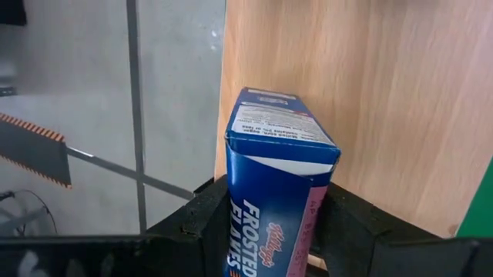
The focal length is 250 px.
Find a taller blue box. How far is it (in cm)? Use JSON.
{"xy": [283, 153], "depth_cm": 7.4}
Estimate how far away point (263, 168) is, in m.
0.076
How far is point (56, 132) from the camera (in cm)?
194.1
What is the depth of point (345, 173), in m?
0.184
